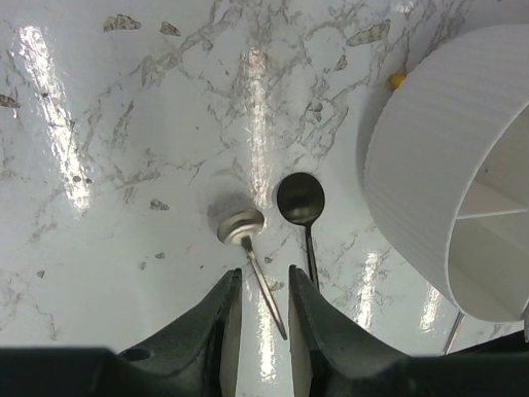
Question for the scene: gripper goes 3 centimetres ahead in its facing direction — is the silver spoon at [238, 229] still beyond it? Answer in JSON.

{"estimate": true}

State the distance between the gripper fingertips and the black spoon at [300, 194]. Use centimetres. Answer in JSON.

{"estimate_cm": 10.5}

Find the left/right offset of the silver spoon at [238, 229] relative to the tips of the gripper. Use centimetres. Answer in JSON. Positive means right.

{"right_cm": -1.6}

